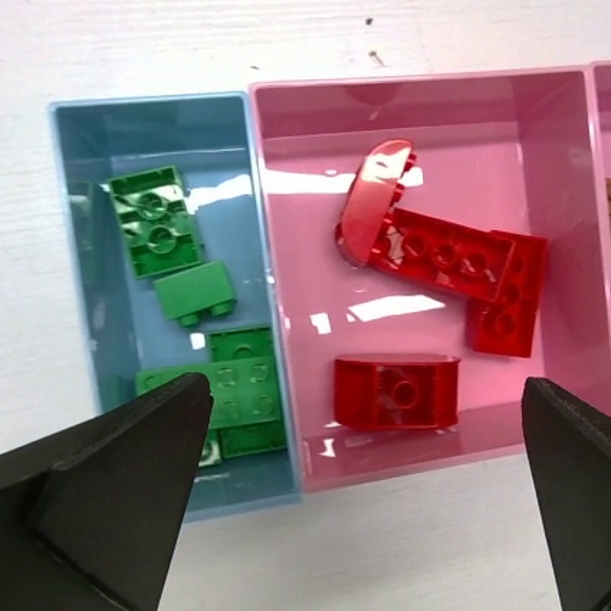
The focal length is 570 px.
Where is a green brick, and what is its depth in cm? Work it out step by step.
Position in the image: (200, 291)
Opposite edges: (161, 307), (230, 284)
Size in the image = sqrt((230 - 161)^2 + (307 - 284)^2) = 73 px
True size: about 3.3 cm
Distance from the camera = focal length * true size / size in the image = 570 * 3.3 / 73 = 25.8 cm
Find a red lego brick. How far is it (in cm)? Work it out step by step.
Position in the image: (383, 391)
Opposite edges: (334, 392), (456, 392)
Size in the image = 456 - 334 = 122 px
True size: about 6.0 cm
Distance from the camera = focal length * true size / size in the image = 570 * 6.0 / 122 = 28.0 cm
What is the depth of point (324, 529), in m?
0.31
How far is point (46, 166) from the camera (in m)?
0.28
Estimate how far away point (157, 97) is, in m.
0.22
